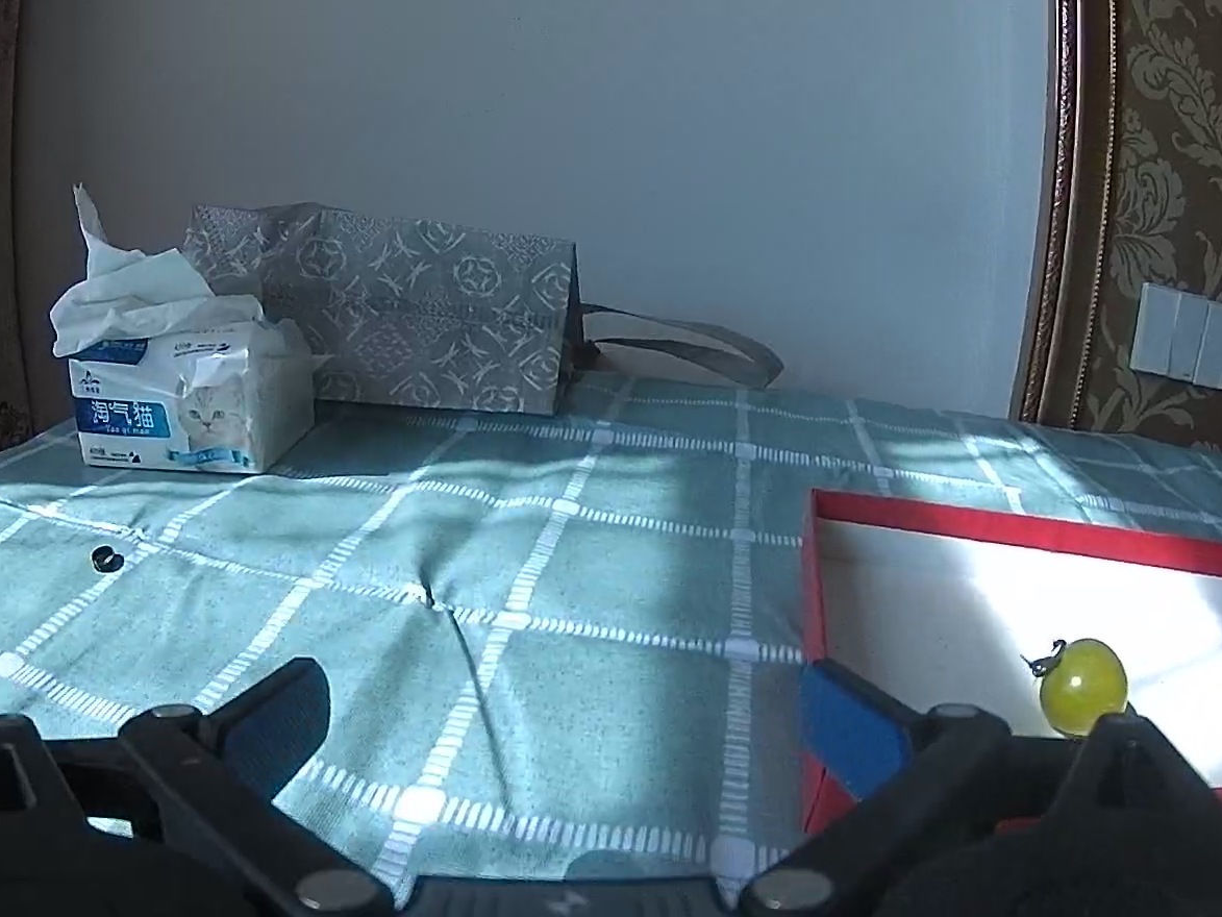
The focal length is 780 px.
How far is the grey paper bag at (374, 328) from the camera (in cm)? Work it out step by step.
True size ≈ 12.4 cm
Opposite edges: (364, 401), (391, 219)
Size in the image = √((391 - 364)² + (401 - 219)²) = 184 px
Depth = focal length × true size / size in the image = 780 × 12.4 / 184 = 52.6 cm
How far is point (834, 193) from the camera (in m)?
0.681
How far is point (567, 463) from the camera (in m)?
0.454
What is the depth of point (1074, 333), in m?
0.622
